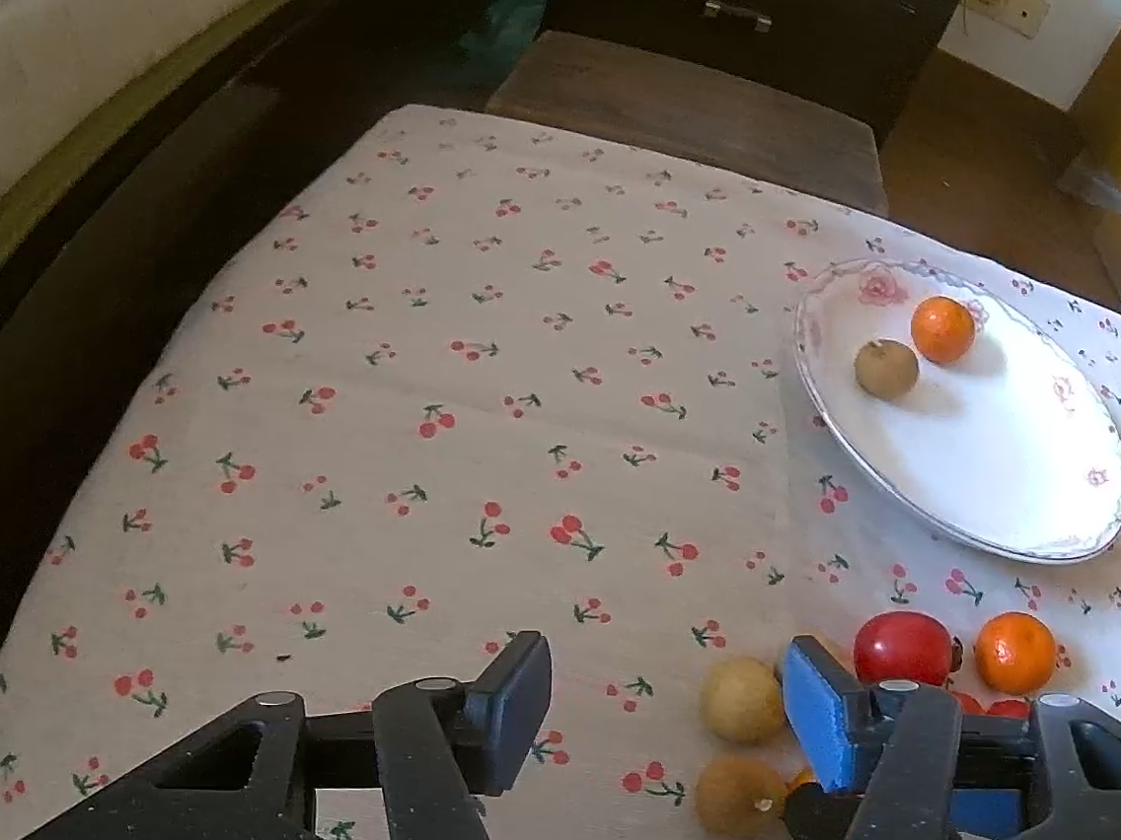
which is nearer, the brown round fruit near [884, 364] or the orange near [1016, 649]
The orange
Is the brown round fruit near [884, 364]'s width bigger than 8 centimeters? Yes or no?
No
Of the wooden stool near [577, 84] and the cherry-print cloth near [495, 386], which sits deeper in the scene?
The wooden stool
